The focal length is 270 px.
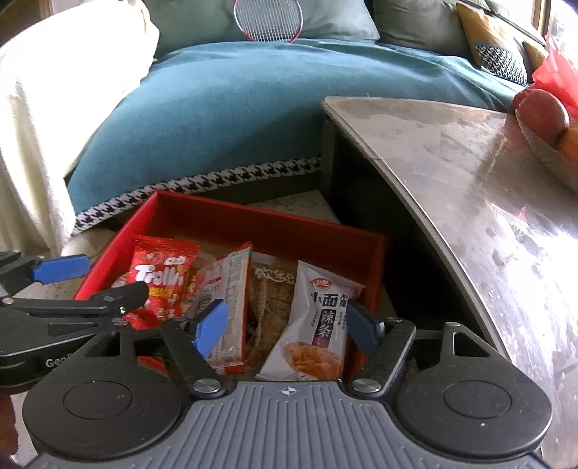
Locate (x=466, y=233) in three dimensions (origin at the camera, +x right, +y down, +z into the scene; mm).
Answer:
(121, -8, 154)

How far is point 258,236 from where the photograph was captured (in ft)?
0.955

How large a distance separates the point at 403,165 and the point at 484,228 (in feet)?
0.270

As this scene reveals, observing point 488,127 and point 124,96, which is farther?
point 124,96

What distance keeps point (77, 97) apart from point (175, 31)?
1.493 ft

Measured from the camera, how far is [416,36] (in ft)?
2.194

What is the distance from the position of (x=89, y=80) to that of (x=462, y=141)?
500mm

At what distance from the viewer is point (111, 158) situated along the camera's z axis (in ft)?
0.861

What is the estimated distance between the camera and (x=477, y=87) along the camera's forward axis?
1.183 feet

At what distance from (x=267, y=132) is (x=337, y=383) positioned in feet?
0.961

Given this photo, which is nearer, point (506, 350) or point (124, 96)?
point (506, 350)

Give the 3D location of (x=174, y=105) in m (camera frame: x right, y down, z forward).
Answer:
(-0.137, -0.169, 0.274)

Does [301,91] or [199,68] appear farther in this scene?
[199,68]

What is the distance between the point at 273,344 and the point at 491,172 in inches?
10.30

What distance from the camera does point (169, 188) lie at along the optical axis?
0.984 feet

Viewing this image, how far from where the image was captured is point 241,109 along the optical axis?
28.1 centimetres

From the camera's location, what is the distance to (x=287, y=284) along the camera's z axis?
0.257 meters

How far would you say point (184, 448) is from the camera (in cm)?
3.7

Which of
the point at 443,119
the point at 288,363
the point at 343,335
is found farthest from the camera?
the point at 443,119

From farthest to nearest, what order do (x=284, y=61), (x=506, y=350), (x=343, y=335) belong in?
(x=284, y=61), (x=343, y=335), (x=506, y=350)

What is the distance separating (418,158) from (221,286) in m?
0.209

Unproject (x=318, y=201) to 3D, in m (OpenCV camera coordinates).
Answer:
(0.043, -0.061, 0.373)

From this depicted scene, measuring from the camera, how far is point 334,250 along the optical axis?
10.72 inches
